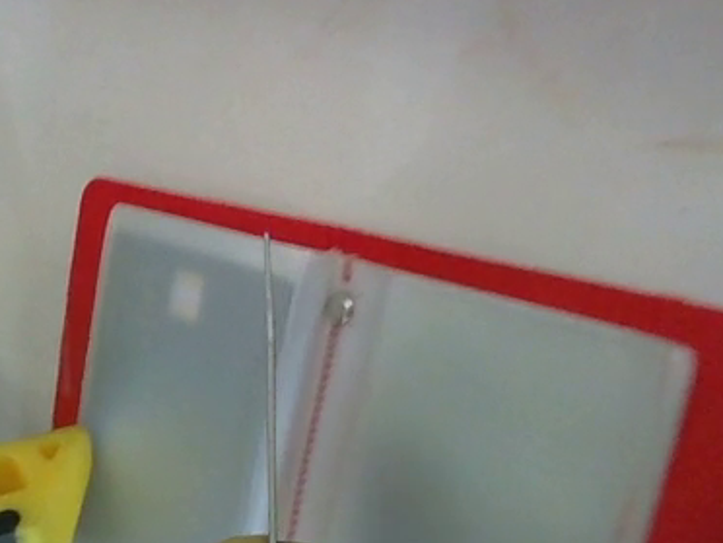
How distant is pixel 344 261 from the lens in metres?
0.17

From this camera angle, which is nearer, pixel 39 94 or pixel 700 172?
pixel 700 172

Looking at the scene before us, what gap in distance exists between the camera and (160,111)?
193mm

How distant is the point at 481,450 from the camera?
15.7 cm

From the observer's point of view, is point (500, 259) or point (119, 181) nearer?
point (500, 259)

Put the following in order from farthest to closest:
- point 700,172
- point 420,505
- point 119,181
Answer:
point 119,181
point 420,505
point 700,172

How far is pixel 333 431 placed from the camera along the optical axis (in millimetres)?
170

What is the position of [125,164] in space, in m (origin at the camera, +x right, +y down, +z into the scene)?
(-0.063, -0.028, 0.198)

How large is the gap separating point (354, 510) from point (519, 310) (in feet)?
0.19

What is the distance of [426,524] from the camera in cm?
16.1

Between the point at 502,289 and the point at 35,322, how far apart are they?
13.5cm

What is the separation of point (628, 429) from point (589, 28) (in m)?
0.07

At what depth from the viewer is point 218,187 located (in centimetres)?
18.5

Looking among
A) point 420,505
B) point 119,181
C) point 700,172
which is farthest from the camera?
point 119,181

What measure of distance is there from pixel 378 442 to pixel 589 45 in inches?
3.51

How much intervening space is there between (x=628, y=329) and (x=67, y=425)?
147mm

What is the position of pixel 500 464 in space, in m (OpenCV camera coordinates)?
(0.027, 0.038, 0.155)

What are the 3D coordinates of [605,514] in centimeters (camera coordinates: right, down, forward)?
(4.5, 4.5, 14.7)

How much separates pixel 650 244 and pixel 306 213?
7.1 centimetres

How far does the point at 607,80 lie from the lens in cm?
14.8

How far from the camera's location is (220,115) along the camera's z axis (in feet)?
0.61

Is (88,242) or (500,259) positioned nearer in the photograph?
(500,259)

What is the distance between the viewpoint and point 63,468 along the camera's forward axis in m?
0.17
